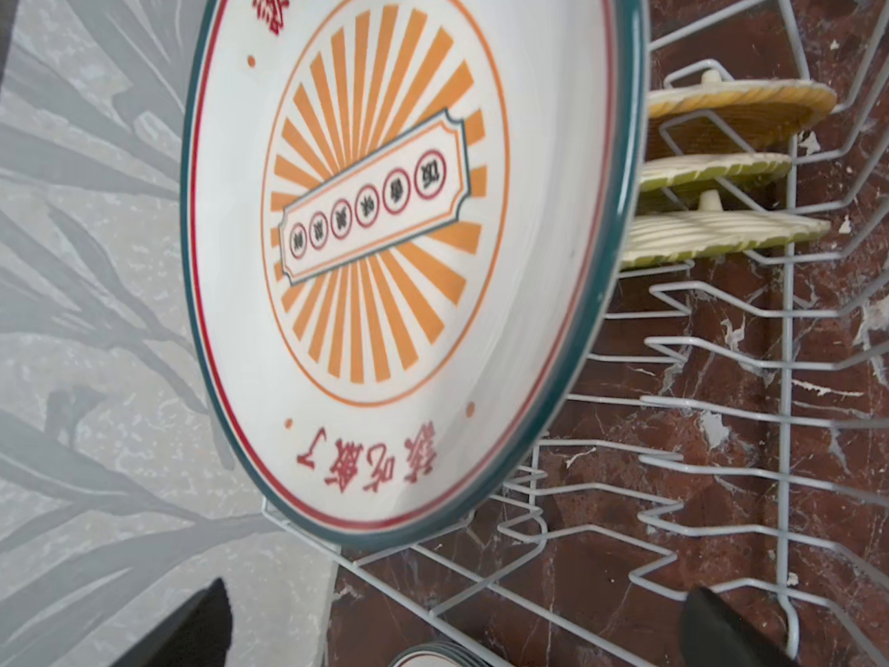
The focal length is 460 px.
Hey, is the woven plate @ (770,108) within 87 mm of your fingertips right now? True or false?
false
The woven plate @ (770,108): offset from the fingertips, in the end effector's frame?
right: 122 mm; up: 85 mm; forward: 137 mm
